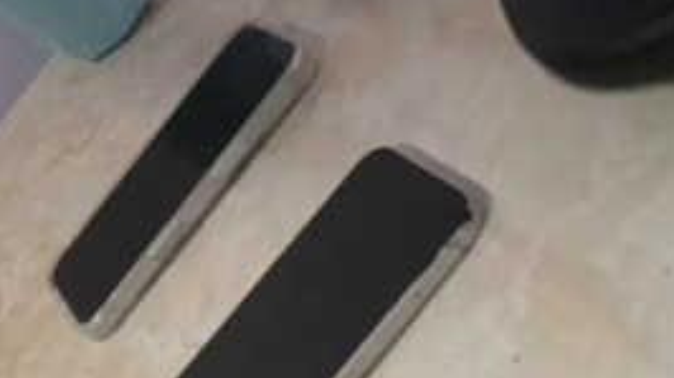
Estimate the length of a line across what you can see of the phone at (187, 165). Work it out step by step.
True span ≈ 15.2 cm
Opposite edges: (71, 316), (295, 27)
Span in pixels = √((295 − 71)² + (316 − 27)²) = 366 px
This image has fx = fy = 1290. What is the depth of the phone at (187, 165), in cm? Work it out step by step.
Depth = focal length × true span ÷ span in pixels = 1290 × 15.2 ÷ 366 = 53.6 cm
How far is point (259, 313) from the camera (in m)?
0.431
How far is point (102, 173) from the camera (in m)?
0.630
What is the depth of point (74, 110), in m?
0.708
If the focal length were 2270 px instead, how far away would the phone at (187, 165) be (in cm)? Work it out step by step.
Depth = focal length × true span ÷ span in pixels = 2270 × 15.2 ÷ 366 = 94.3 cm
